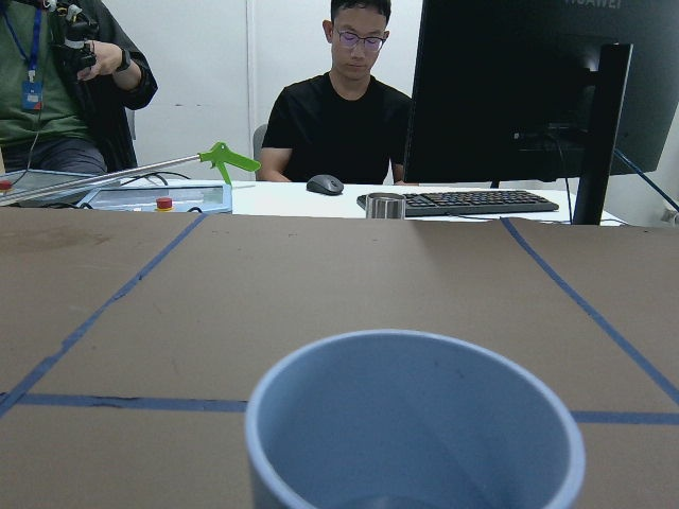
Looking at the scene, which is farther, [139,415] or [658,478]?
[139,415]

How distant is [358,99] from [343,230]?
3.397ft

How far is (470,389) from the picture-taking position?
0.14 meters

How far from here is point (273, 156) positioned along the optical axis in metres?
1.53

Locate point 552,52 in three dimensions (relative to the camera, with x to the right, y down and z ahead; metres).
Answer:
(0.306, -0.291, 0.710)

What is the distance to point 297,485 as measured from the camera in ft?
0.48

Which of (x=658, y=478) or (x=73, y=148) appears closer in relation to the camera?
(x=658, y=478)

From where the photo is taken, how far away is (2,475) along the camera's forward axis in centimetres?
23.0

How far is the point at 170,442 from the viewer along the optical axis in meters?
0.26

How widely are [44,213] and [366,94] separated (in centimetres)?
111.3

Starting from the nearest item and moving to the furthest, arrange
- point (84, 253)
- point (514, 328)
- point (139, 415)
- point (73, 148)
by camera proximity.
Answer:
point (139, 415) < point (514, 328) < point (84, 253) < point (73, 148)

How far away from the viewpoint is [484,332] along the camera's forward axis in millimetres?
378

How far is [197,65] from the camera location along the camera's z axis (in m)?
2.39

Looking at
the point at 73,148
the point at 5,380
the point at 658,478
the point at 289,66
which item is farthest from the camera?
the point at 289,66

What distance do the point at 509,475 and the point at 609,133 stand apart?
26.96 inches

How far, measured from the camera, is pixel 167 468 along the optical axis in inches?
9.41

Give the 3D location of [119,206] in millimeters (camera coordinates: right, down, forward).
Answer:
(-431, -91, 956)

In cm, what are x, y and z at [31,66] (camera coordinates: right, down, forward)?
(-93.7, -56.5, 147.8)

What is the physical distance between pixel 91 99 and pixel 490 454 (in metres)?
1.75

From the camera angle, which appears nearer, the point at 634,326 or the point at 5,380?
the point at 5,380

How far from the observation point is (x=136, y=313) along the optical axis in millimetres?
391

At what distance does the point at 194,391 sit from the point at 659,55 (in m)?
0.87

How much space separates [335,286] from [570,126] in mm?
538
